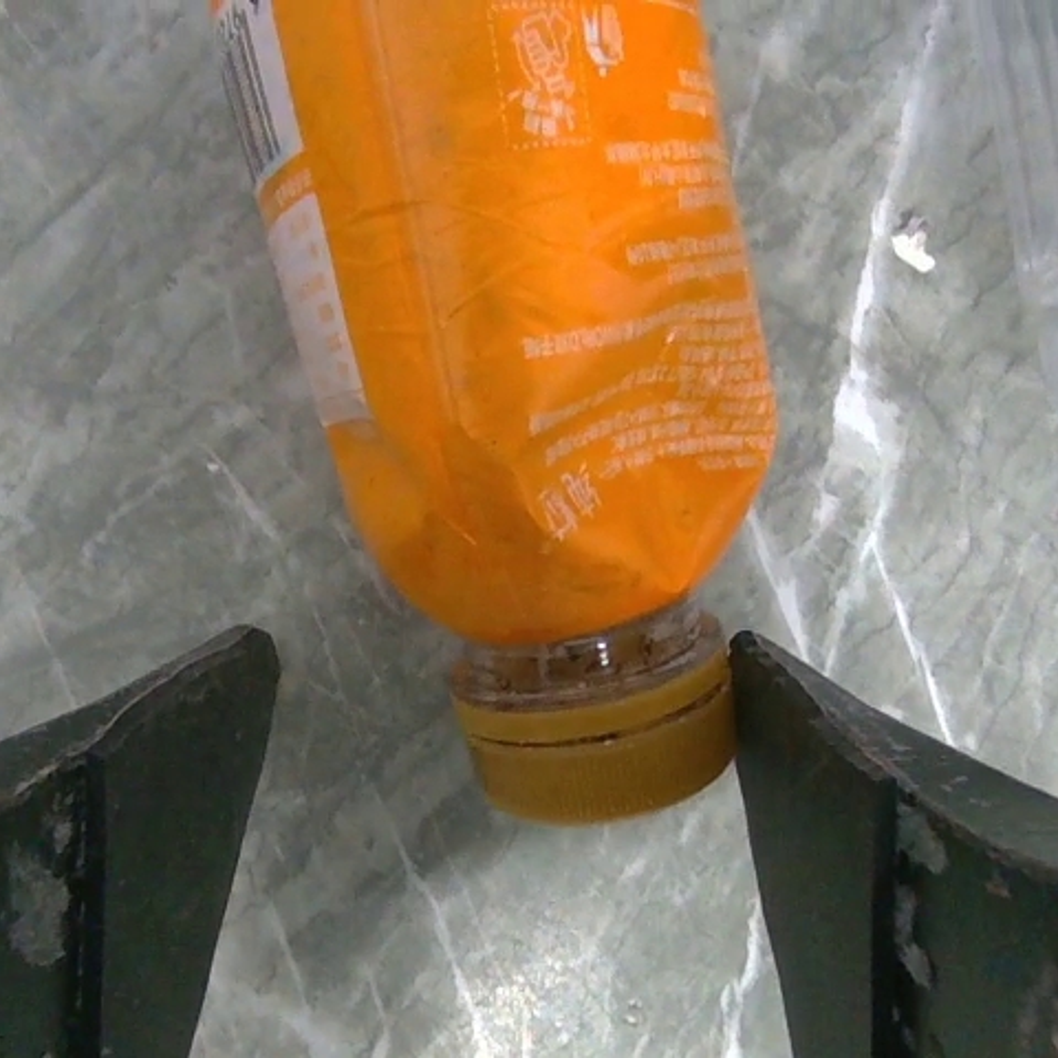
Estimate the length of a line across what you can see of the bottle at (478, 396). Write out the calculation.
True size ≈ 5.6 cm
Edge pixels: (325, 426), (762, 343)
Size in the image = √((762 - 325)² + (426 - 343)²) = 445 px
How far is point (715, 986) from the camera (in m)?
0.168
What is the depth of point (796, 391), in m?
0.168
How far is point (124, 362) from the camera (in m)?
0.149
